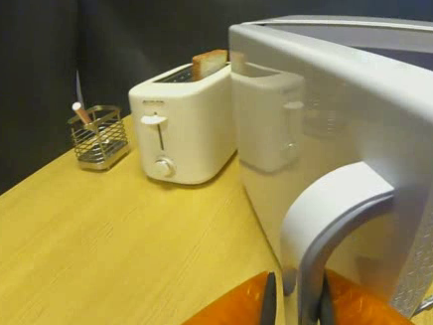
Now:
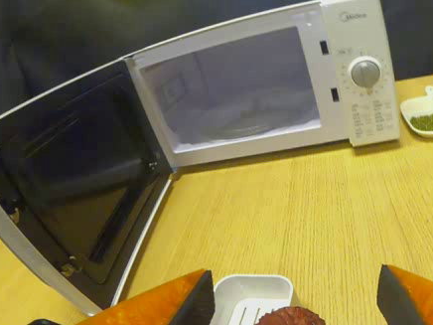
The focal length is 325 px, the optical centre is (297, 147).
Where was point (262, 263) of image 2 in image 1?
out of view
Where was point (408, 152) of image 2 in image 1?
out of view
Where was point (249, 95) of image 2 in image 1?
hidden
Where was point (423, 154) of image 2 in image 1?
out of view
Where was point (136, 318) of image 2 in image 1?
on the gripper
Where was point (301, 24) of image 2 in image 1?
out of view
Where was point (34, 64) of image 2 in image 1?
out of view
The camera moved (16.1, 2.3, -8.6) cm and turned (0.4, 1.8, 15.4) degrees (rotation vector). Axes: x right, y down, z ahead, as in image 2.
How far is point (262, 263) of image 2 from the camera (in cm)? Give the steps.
Match in image 1: out of view, so can't triangulate
Depth: about 31.0 cm
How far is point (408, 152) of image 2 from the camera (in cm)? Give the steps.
Match in image 1: out of view, so can't triangulate
Depth: about 43.4 cm
